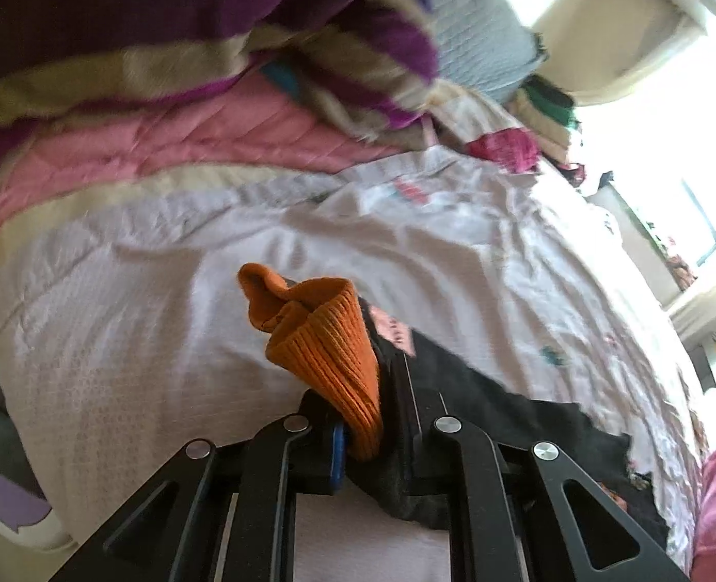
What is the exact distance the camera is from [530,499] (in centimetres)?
5.4

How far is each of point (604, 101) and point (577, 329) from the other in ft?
7.153

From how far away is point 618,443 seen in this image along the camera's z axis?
27.8 centimetres

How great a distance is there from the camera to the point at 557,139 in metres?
1.378

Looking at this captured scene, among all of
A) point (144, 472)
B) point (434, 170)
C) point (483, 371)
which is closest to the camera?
point (144, 472)

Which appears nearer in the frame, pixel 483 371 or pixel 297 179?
pixel 483 371

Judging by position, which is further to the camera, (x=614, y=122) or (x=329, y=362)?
(x=614, y=122)

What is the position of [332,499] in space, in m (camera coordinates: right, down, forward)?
(-0.015, 0.113, 0.145)

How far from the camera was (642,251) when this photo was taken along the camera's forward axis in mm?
1937

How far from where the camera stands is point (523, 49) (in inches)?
40.92

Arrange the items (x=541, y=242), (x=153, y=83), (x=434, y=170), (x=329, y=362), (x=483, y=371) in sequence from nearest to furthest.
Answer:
1. (x=329, y=362)
2. (x=153, y=83)
3. (x=483, y=371)
4. (x=434, y=170)
5. (x=541, y=242)

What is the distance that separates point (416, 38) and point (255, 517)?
43.3 centimetres

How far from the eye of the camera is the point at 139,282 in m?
0.160

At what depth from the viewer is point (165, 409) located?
133 mm

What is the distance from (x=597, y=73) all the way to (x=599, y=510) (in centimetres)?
297.1

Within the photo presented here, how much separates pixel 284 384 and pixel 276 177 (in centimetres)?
21.1

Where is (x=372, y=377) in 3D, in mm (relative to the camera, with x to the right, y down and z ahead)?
(4, 25, 90)

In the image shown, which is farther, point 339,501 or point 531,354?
point 531,354

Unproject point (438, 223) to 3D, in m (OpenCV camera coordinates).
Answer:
(0.094, -0.080, 0.361)

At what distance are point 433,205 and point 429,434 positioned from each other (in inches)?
14.16

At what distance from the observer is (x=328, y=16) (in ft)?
0.747

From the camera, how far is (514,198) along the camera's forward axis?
53.6 cm

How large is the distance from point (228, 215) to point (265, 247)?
0.040 metres
